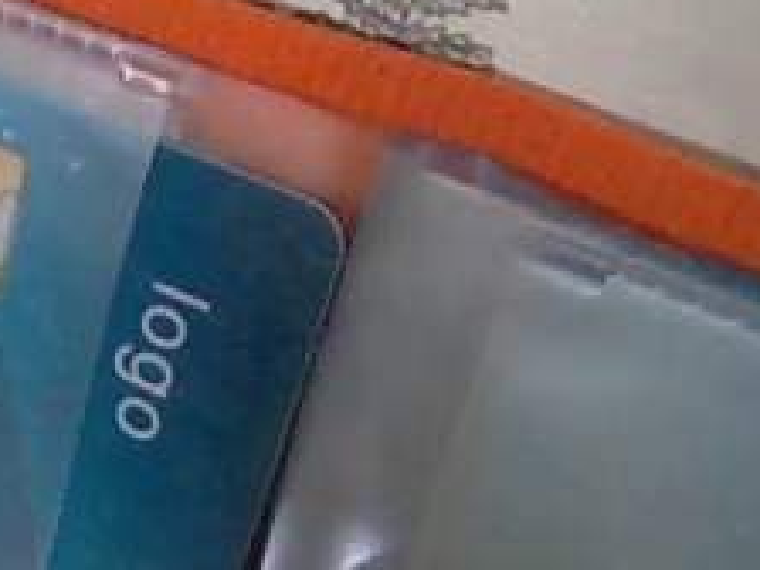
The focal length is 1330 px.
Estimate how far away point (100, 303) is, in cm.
9.4
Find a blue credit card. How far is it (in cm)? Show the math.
Position in the image: (235, 259)
Opposite edges: (84, 424), (269, 481)
Apparent size = √((269 - 84)² + (481 - 424)²) = 194 px
Actual size ≈ 1.4 cm
Depth = focal length · actual size / apparent size = 1330 · 1.4 / 194 = 9.6 cm
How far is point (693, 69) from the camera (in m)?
0.079
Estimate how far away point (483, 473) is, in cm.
8.5
